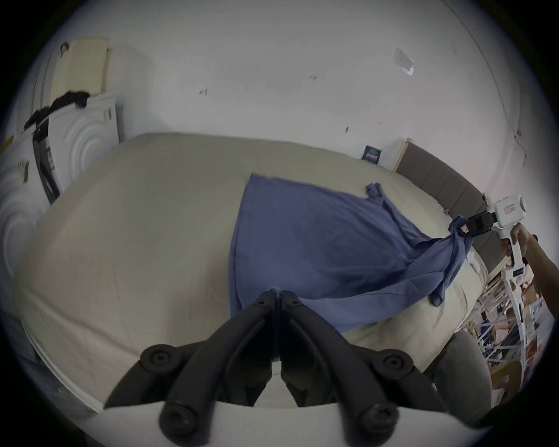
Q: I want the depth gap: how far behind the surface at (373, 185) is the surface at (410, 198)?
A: 0.120 meters
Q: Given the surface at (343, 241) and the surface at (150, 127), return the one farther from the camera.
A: the surface at (150, 127)
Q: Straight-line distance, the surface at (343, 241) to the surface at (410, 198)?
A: 0.692 meters
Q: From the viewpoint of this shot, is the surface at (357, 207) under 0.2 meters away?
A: nope
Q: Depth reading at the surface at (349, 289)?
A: 0.249 meters
